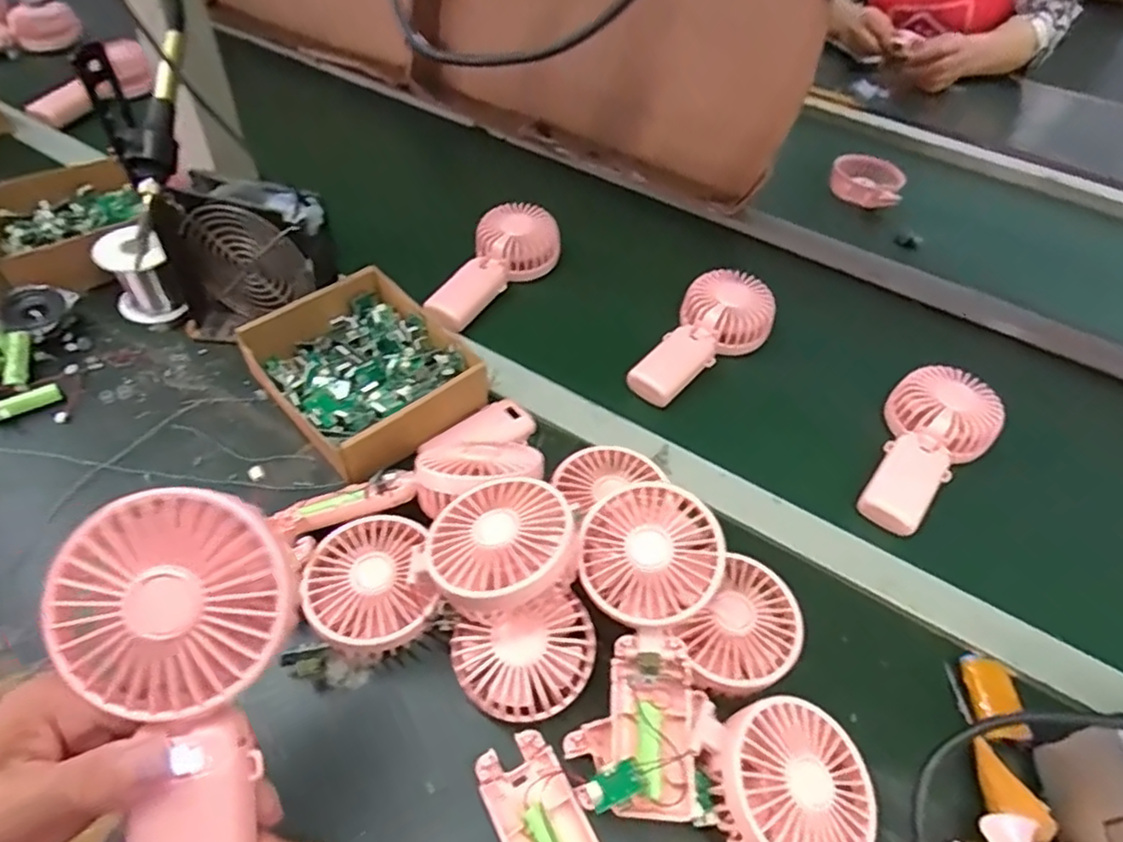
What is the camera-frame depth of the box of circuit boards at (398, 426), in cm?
55.0
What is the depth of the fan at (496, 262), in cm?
67.7
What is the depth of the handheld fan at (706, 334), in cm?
63.0
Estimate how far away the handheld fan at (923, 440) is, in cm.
55.3
